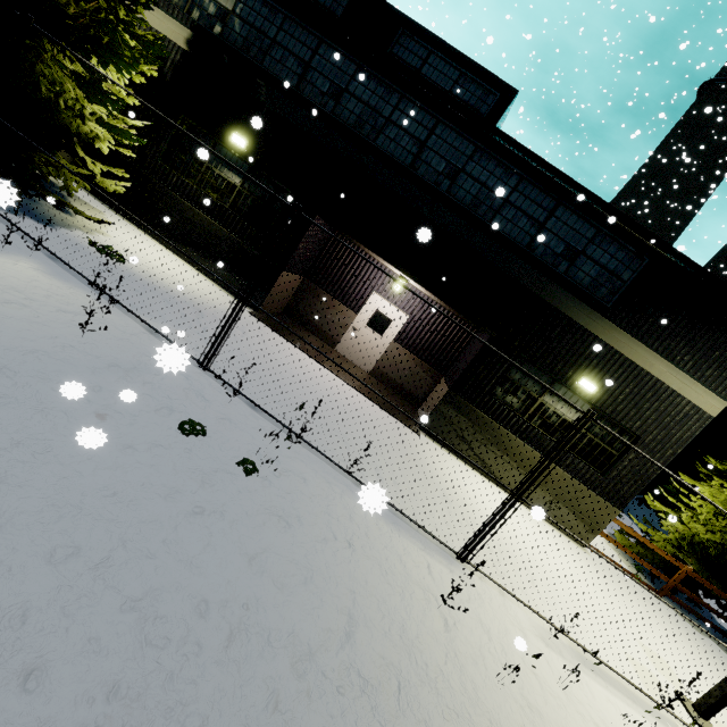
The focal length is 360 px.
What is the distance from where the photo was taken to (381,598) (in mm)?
4148

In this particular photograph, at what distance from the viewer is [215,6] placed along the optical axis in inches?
399

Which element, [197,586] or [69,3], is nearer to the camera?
[197,586]

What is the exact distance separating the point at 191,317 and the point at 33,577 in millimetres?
6076

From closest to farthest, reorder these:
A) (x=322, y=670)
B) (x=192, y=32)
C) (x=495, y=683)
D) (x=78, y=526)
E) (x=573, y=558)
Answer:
(x=78, y=526) < (x=322, y=670) < (x=495, y=683) < (x=573, y=558) < (x=192, y=32)

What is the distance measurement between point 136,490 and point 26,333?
2.61 m

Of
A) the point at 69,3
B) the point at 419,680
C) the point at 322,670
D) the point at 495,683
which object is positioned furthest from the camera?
the point at 69,3

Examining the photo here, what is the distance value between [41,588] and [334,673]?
2306 mm

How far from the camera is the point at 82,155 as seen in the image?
8.34 meters

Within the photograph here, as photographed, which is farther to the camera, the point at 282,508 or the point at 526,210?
the point at 526,210

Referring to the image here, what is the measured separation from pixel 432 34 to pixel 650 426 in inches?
547

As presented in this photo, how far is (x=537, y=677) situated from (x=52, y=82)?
41.5 feet

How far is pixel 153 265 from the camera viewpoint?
9.22 meters

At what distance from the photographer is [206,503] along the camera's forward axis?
380 centimetres

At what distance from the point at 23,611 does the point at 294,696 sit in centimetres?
194

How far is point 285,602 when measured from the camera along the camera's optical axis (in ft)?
11.1

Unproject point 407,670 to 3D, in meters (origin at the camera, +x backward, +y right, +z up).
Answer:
(-3.53, 0.43, -2.99)

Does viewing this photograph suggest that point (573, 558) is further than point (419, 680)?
Yes

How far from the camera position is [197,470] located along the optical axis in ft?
13.4

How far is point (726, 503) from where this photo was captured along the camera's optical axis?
11.7 meters

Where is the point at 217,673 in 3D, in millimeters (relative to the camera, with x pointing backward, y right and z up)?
(-2570, -1032, -2189)

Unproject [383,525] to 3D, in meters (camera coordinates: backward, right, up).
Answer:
(-5.43, 0.30, -2.42)

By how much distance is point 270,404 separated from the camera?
6.57m
